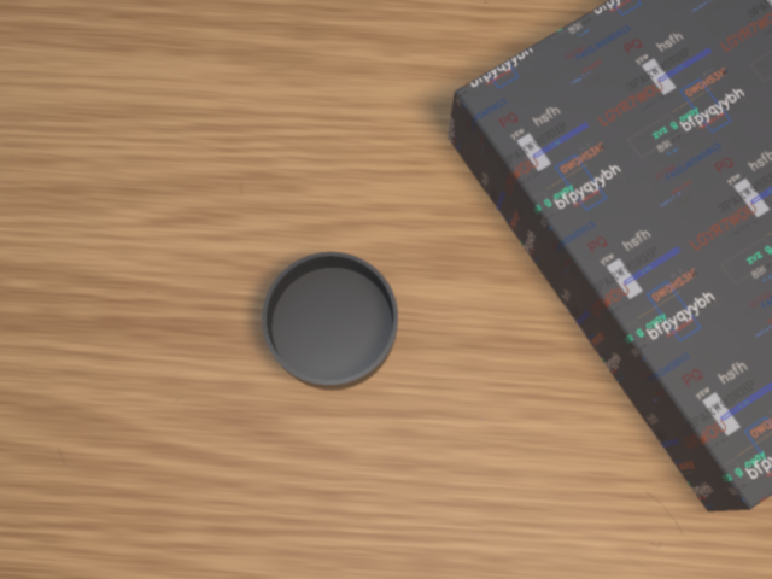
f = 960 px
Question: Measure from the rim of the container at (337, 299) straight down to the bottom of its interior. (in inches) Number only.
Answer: 0.6

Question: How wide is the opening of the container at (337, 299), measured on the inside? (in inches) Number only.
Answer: 1.8

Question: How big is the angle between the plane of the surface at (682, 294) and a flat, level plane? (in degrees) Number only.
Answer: 0

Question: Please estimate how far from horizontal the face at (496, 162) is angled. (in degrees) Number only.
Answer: 89

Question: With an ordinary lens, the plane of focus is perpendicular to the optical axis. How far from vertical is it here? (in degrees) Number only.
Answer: 76

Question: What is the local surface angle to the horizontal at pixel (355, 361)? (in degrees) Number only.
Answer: 0

